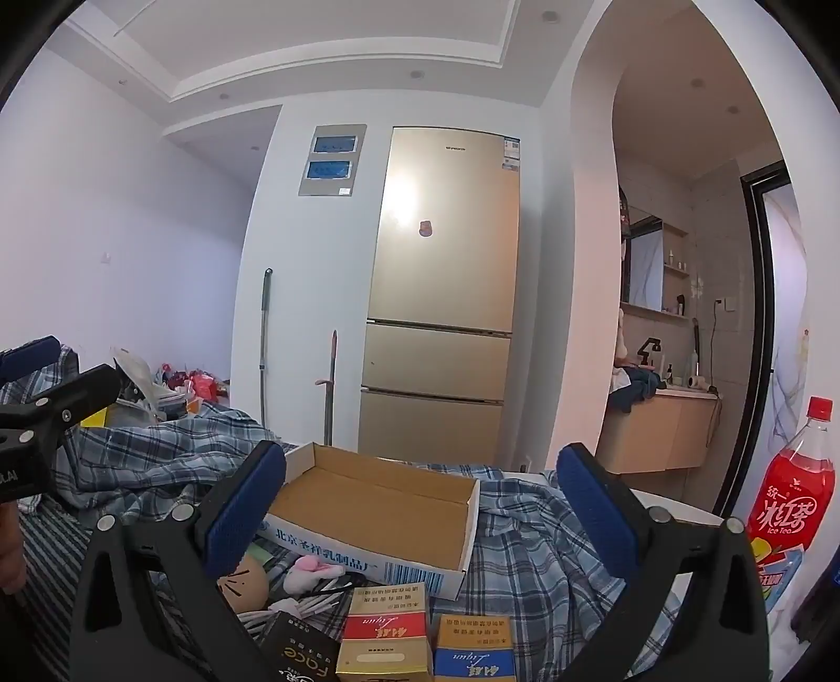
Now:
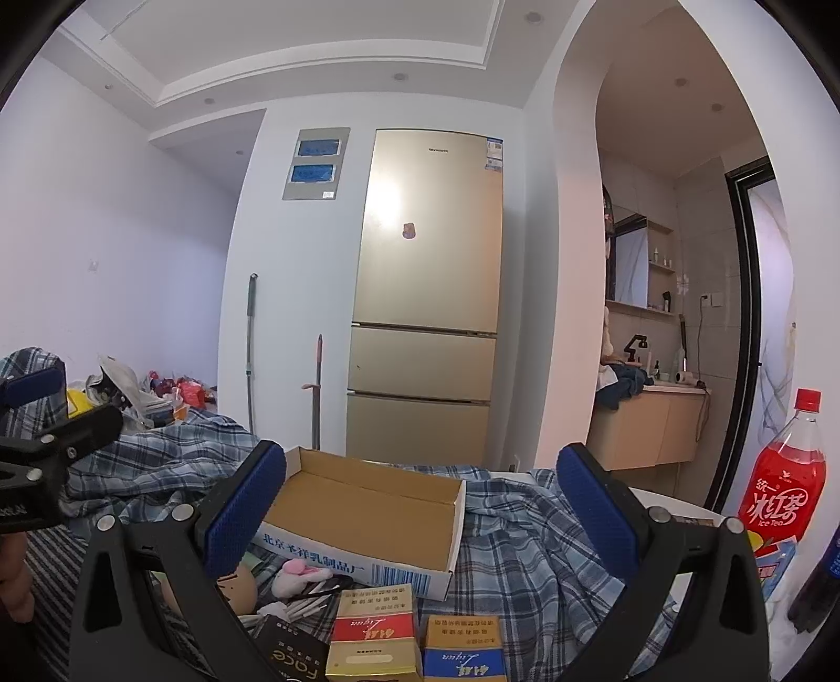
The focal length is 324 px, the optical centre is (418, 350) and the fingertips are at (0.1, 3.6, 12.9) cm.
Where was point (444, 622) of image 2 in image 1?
[456, 622]
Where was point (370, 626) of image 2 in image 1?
[382, 624]
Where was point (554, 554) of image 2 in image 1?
[565, 556]
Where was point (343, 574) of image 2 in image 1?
[355, 571]
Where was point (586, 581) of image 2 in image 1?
[597, 583]
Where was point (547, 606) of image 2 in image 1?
[557, 607]
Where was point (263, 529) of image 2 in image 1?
[276, 524]
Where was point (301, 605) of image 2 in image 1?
[313, 602]
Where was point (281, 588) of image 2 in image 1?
[293, 584]
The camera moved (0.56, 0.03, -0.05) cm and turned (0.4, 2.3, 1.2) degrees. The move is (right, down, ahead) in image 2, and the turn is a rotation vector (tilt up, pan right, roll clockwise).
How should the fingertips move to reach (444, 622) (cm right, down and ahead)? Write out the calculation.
Match in image 1: (456, 622)
Lens distortion: too large to triangulate
Depth ~ 17.3 cm
Right of the camera ~ 1.9 cm
Down from the camera ~ 19.9 cm
From the fingertips = (right, down, depth) - fingertips = (1.9, 19.9, 17.3) - (0.1, 3.6, 12.9) = (1.8, 16.3, 4.4) cm
Between the fingers? no
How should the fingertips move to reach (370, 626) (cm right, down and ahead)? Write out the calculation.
Match in image 1: (382, 624)
Lens distortion: too large to triangulate
Depth ~ 15.5 cm
Right of the camera ~ -3.2 cm
Down from the camera ~ 18.4 cm
From the fingertips = (right, down, depth) - fingertips = (-3.2, 18.4, 15.5) - (0.1, 3.6, 12.9) = (-3.3, 14.8, 2.6) cm
Between the fingers? no
